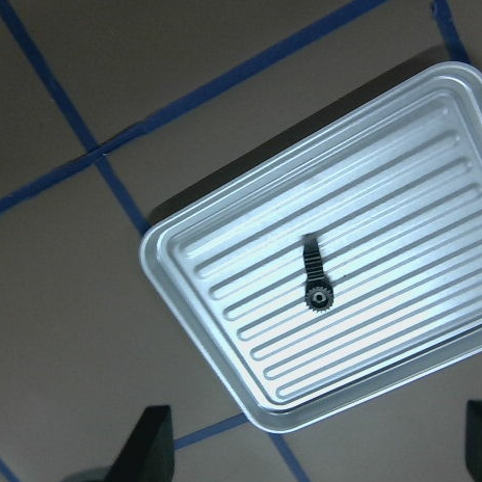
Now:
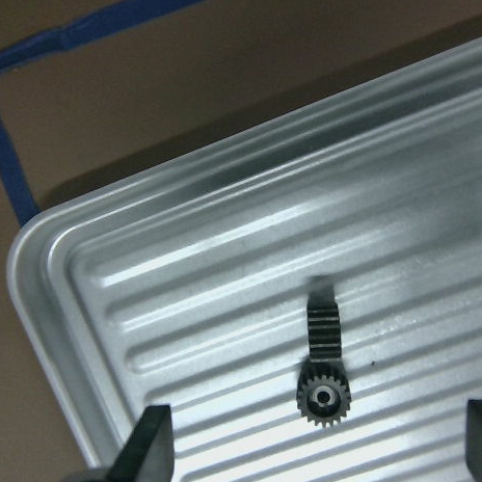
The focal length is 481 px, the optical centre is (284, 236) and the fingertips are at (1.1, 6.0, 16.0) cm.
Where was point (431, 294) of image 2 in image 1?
[371, 234]
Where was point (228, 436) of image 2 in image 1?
[271, 326]
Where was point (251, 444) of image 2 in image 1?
[284, 328]
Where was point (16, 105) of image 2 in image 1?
[124, 168]
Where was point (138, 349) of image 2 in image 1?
[215, 287]
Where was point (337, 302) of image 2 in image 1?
[319, 247]
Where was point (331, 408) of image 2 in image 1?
[324, 303]
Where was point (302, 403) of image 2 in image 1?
[308, 302]
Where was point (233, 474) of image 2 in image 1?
[277, 345]
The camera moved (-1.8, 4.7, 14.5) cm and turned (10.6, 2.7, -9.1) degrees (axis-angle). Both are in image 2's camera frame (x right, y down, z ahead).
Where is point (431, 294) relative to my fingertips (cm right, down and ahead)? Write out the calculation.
Match in image 1: (371, 234)
Lens distortion: small
Without the rotation = (371, 234) rotated by (-10.6, -2.7, 9.1) degrees = (341, 336)
Shift in x = 341 - 431 = -90 px
Pixels from centre = 341 - 284 = 57 px
Depth = (focal length * move right - pixels from centre * move ahead) / shift = (481 * (-1.8) - 57 * 14.5) / (-90) = (-865.8 - 826.5) / (-90) = -1692.3 / (-90) = 18.8 cm
Right of the camera = (x - centre x) * depth / focal length = (431 - 284) * 18.8 / 481 = 5.7 cm
Down from the camera = (y - centre y) * depth / focal length = (294 - 236) * 18.8 / 481 = 2.3 cm
From the fingertips = (right, down, depth) - fingertips = (5.7, 2.3, 18.8) - (1.1, 6.0, 16.0) = (4.6, -3.7, 2.8) cm
Between the fingers? no
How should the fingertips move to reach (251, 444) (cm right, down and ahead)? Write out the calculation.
Match in image 1: (284, 328)
Lens distortion: small
Without the rotation = (284, 328) rotated by (-10.6, -2.7, 9.1) degrees = (238, 422)
Shift in y = 422 - 444 = -22 px
Pixels from centre = 422 - 236 = 186 px
Depth = (focal length * move down - pixels from centre * move ahead) / shift = (481 * 4.7 - 186 * 14.5) / (-22) = (2260.7 - 2697) / (-22) = -436.3 / (-22) = 19.8 cm
Right of the camera = (x - centre x) * depth / focal length = (251 - 284) * 19.8 / 481 = -1.4 cm
Down from the camera = (y - centre y) * depth / focal length = (444 - 236) * 19.8 / 481 = 8.6 cm
From the fingertips = (right, down, depth) - fingertips = (-1.4, 8.6, 19.8) - (1.1, 6.0, 16.0) = (-2.5, 2.6, 3.8) cm
Between the fingers? no
